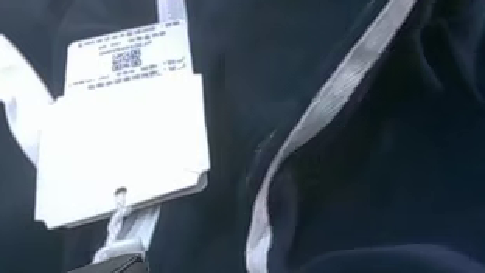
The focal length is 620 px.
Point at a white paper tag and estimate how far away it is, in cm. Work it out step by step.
Position in the image: (148, 51)
Endpoints: (67, 68), (188, 45)
Size in pixels = sqrt((188 - 67)^2 + (68 - 45)^2) = 123 px
Physical size: about 5.3 cm
Distance from the camera = focal length * physical size / size in pixels = 620 * 5.3 / 123 = 26.7 cm
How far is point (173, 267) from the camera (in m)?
0.214
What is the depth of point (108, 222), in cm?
22.1
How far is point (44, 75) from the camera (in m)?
0.279
